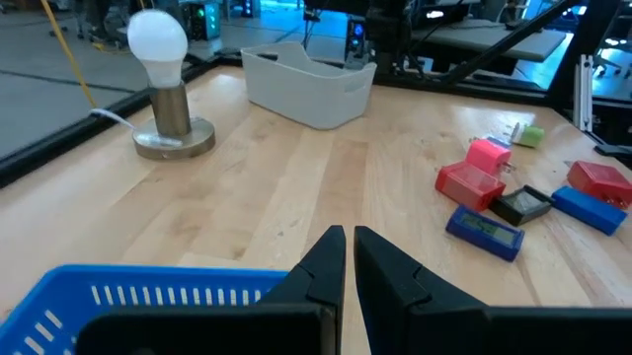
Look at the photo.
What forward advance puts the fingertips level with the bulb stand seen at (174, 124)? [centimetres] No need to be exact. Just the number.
29
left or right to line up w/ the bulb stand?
left
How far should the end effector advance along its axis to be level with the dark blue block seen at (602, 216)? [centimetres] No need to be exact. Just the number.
20
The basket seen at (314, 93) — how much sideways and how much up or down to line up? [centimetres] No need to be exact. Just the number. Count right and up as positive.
[-2, +2]
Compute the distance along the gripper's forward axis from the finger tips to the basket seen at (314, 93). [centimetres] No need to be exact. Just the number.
37
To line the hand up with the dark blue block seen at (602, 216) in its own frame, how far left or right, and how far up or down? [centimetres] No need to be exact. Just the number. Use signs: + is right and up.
[+29, -9]
